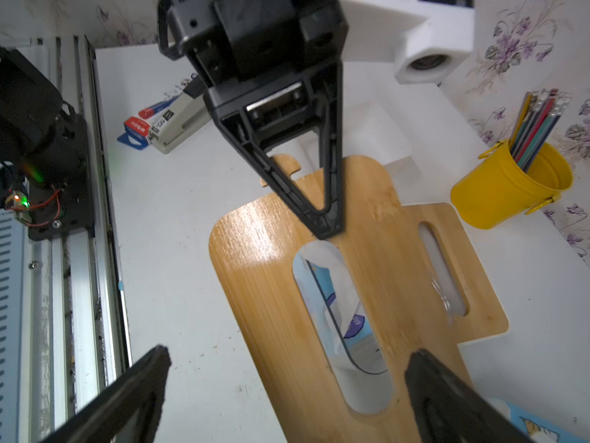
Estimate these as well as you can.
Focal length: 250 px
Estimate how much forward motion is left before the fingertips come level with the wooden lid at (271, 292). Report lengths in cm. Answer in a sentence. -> Along the gripper's pointing direction, the wooden lid at (271, 292) lies ahead of the fingertips by 4.4 cm.
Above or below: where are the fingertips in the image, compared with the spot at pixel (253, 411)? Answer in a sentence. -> In the image, the fingertips are above the spot at pixel (253, 411).
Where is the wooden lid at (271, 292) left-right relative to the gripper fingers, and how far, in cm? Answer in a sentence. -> The lateral offset of the wooden lid at (271, 292) from the gripper fingertips is 0.7 cm to the left.
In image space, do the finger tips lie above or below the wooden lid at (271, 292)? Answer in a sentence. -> In the image, the finger tips are below the wooden lid at (271, 292).
